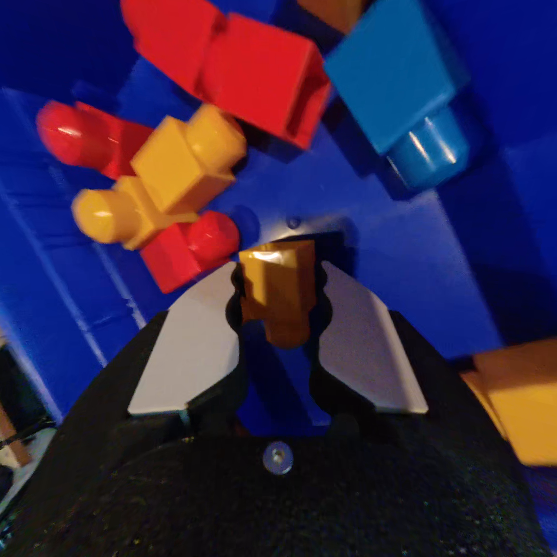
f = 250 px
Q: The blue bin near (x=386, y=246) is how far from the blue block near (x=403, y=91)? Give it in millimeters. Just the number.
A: 64
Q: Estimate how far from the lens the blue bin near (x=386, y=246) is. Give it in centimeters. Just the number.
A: 12.8
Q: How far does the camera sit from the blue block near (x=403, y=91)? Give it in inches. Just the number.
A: 3.3
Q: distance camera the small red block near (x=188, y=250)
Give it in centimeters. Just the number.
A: 14.4
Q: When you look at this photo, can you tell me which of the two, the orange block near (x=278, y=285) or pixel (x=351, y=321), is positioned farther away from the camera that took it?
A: orange block near (x=278, y=285)
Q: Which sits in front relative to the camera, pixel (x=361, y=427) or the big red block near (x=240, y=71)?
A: pixel (x=361, y=427)
